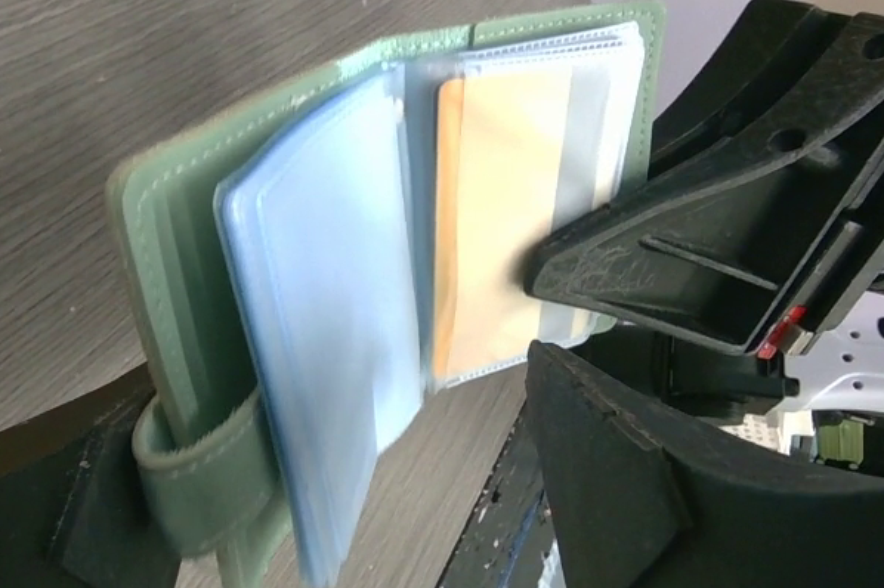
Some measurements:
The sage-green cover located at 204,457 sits 6.1 centimeters from the gripper's fingertips.
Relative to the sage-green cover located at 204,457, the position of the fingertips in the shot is higher.
